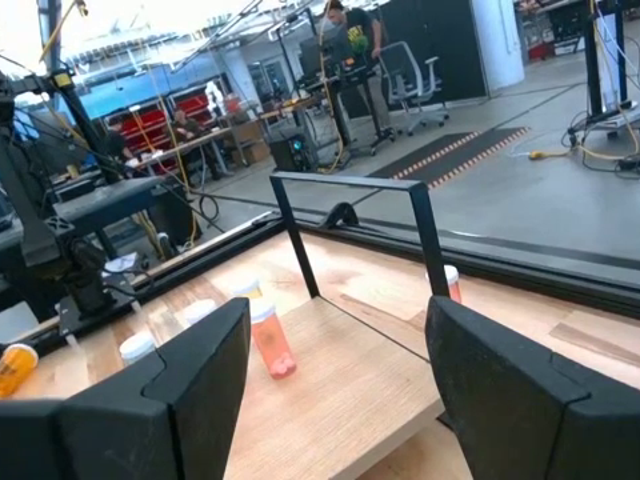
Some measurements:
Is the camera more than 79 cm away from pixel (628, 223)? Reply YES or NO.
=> YES
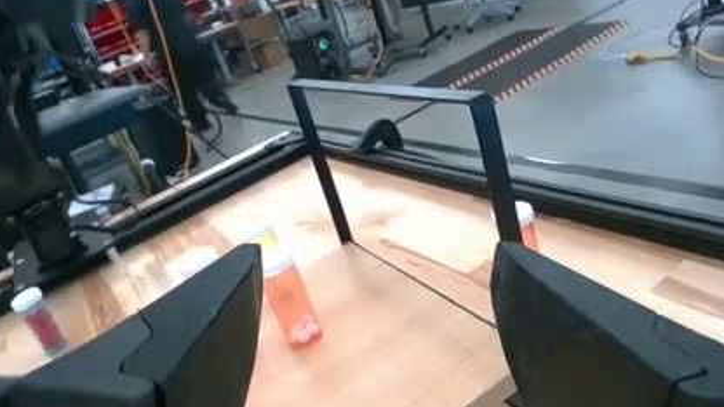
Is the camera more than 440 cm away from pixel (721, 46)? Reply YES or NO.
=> NO
